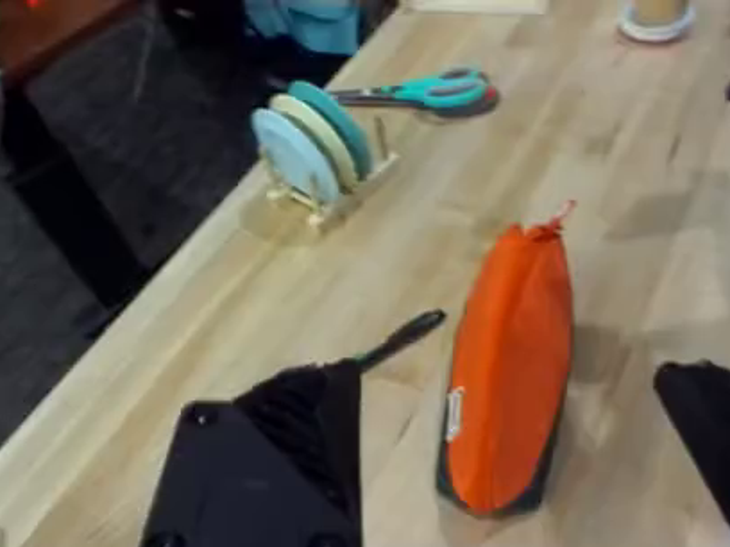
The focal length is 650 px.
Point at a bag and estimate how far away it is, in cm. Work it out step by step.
Pixel: (516, 328)
Endpoints: (489, 513), (530, 229)
Span in the image = √((530 − 489)² + (513 − 229)²) = 287 px
True span ≈ 22.1 cm
Depth = focal length × true span ÷ span in the image = 650 × 22.1 ÷ 287 = 50.1 cm
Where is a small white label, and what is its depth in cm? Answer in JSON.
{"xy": [457, 394], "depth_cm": 46.4}
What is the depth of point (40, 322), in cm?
188.0
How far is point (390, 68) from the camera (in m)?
0.825
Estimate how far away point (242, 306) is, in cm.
62.7
